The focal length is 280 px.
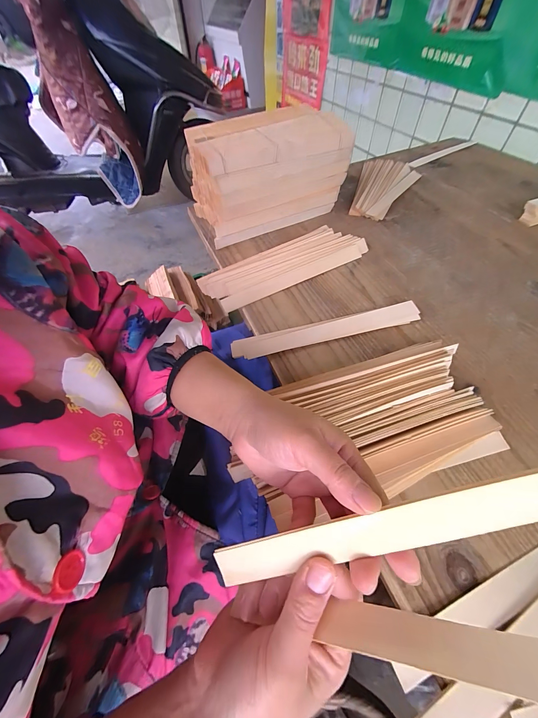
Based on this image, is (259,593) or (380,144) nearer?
(259,593)

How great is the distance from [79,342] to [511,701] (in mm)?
371

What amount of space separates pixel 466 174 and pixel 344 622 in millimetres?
818

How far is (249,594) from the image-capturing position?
18.2cm

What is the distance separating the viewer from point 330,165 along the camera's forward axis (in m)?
0.481

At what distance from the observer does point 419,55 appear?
782 mm

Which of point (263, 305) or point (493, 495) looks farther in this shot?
point (263, 305)

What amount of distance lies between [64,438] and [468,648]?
240mm

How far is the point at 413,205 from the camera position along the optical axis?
0.550 m

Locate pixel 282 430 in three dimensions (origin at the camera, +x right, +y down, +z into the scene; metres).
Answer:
(0.009, 0.047, 0.184)

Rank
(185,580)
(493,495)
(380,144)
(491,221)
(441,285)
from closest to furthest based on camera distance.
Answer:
(493,495), (185,580), (441,285), (491,221), (380,144)

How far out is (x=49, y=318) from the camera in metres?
0.170

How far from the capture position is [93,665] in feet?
0.790

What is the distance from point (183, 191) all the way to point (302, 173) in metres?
1.462

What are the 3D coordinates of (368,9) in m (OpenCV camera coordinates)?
(0.325, -1.140, 0.877)

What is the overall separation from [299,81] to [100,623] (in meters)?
1.825

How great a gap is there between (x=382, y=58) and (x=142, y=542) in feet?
4.595

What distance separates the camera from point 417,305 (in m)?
0.392

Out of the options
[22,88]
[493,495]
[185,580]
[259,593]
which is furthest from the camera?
[22,88]

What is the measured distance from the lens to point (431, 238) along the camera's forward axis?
488 millimetres

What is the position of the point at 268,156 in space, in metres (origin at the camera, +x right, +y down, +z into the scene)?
(-0.001, -0.316, 0.423)

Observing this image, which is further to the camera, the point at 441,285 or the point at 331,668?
the point at 441,285

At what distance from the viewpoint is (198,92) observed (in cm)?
116.6
